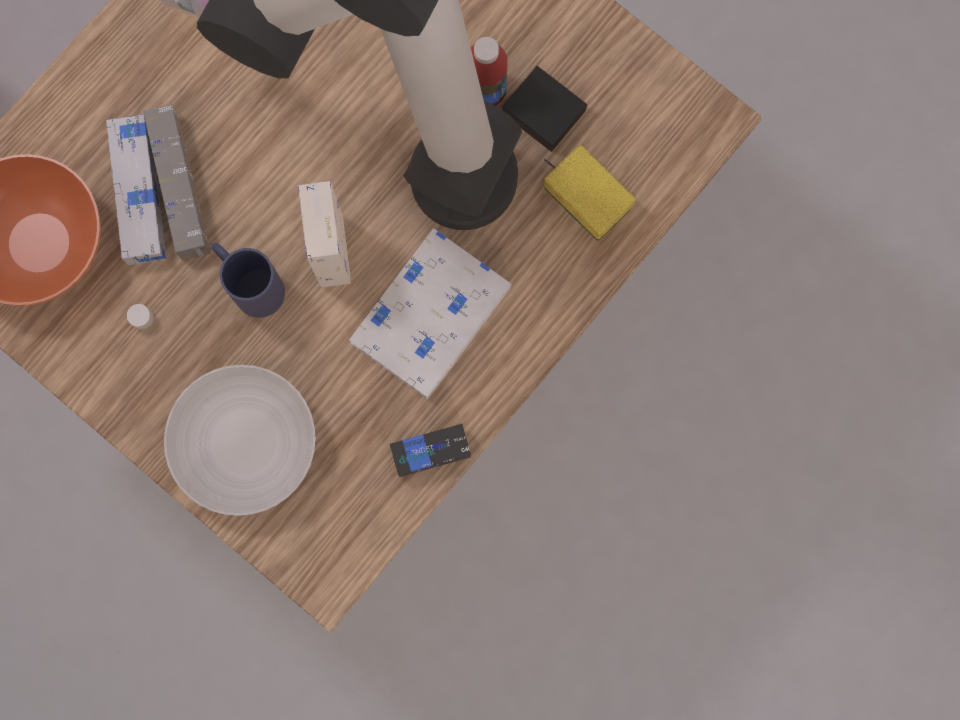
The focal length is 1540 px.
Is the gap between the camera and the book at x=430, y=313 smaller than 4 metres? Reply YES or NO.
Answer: YES.
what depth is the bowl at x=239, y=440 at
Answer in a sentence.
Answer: The bowl at x=239, y=440 appears at a camera distance of 1.94 metres.
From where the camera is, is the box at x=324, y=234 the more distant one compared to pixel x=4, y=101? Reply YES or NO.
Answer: NO.
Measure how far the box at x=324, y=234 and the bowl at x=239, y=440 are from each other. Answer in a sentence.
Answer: distance from the box at x=324, y=234 to the bowl at x=239, y=440 is roughly 0.30 metres
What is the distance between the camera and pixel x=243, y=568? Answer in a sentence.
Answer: Pixel x=243, y=568 lies at roughly 2.68 metres from the camera.
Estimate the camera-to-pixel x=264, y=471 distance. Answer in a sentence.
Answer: From the viewpoint of this photo, pixel x=264, y=471 is 1.93 metres away.
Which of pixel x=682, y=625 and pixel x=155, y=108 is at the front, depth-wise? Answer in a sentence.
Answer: Between pixel x=682, y=625 and pixel x=155, y=108, the lens is nearest to pixel x=155, y=108.
